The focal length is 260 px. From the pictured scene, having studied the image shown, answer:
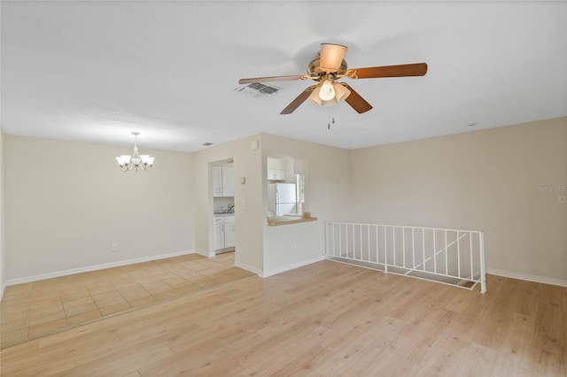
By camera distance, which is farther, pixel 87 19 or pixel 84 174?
pixel 84 174

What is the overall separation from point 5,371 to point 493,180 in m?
6.34

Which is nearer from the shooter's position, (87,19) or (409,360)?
(87,19)

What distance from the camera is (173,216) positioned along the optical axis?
5871 millimetres

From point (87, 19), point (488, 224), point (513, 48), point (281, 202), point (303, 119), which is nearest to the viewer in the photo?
point (87, 19)

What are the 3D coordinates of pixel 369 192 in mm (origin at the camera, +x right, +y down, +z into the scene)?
(1977, 91, 5910)

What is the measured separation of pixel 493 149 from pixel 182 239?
20.8 ft

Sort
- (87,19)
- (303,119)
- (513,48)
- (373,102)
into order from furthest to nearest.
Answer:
(303,119)
(373,102)
(513,48)
(87,19)

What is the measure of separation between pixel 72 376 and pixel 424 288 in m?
4.00

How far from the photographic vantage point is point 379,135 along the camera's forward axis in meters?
4.75

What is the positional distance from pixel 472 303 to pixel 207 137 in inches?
180

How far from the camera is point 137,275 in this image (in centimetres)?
450

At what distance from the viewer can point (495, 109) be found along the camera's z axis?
10.9ft

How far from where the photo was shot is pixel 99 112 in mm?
3135

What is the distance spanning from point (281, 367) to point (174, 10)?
2.57m

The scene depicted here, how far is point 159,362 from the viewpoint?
2.16 meters

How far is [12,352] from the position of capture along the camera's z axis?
7.60 feet

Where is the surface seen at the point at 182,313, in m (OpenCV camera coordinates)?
(-1.18, 1.47, 3.03)

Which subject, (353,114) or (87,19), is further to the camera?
(353,114)

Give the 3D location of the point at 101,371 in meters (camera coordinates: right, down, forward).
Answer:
(-1.45, 1.46, 2.06)

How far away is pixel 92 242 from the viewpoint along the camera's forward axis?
191 inches

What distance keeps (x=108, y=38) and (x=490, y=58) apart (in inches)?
111

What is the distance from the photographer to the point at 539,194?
3.90 m
